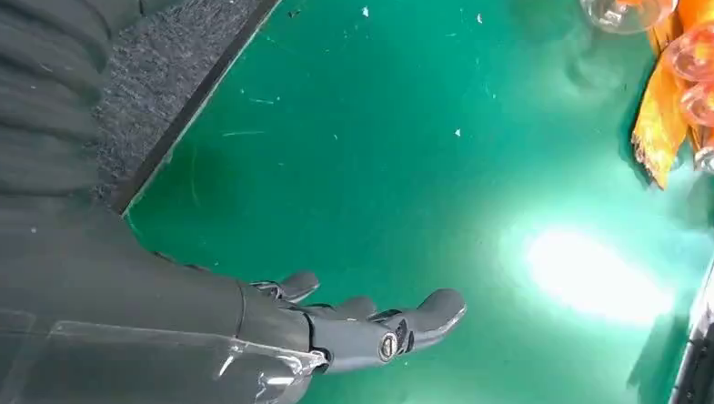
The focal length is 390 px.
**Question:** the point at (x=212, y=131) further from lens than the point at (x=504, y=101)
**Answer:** No

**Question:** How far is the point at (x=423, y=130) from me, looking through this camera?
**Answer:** 249 millimetres

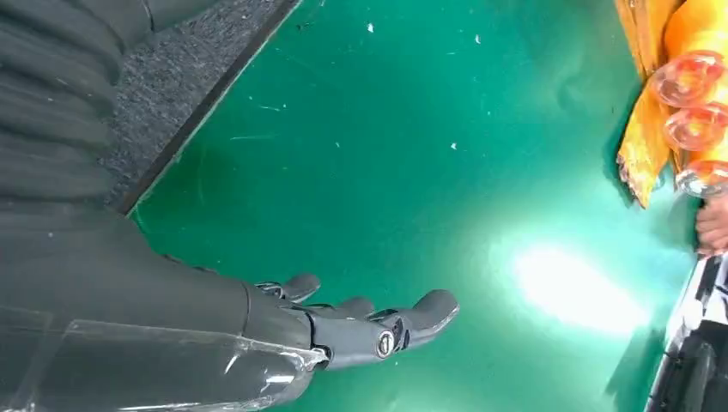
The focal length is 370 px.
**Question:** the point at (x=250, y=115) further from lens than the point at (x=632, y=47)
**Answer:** No

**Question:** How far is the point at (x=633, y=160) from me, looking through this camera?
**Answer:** 442 millimetres

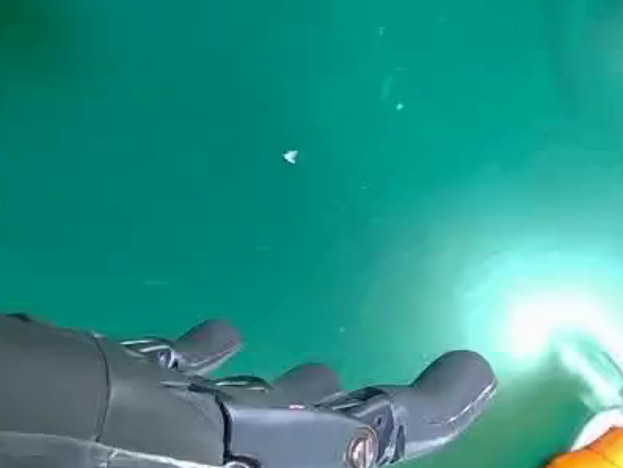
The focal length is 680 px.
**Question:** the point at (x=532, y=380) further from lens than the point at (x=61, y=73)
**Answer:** Yes

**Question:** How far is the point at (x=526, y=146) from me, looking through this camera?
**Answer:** 295 millimetres

